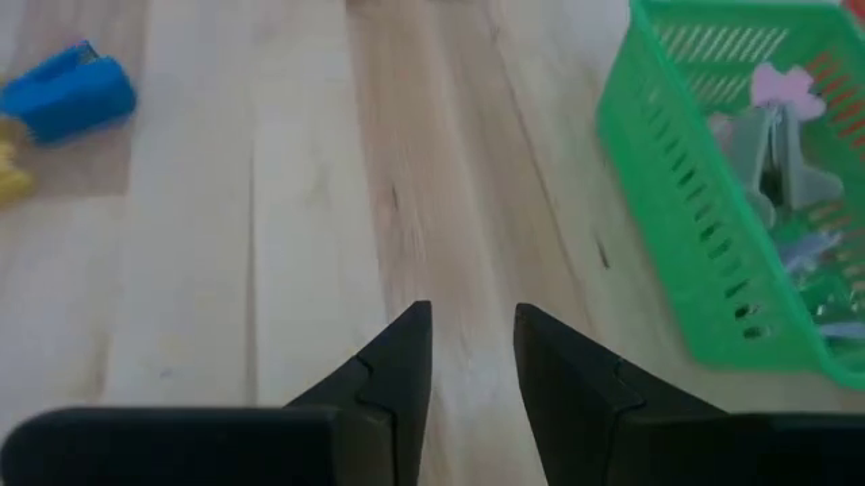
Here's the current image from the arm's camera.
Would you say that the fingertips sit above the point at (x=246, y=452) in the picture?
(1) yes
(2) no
1
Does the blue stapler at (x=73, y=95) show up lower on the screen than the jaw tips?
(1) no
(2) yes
1
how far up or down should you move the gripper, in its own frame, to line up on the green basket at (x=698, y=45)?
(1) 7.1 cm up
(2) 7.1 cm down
1
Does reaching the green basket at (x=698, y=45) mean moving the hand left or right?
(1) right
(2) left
1
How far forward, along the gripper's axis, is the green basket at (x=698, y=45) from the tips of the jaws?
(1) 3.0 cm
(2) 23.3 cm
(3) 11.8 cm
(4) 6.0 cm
3
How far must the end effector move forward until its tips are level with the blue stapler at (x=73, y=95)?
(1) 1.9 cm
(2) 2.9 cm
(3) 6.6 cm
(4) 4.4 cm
3
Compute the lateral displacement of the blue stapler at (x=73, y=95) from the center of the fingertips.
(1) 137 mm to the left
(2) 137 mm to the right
1
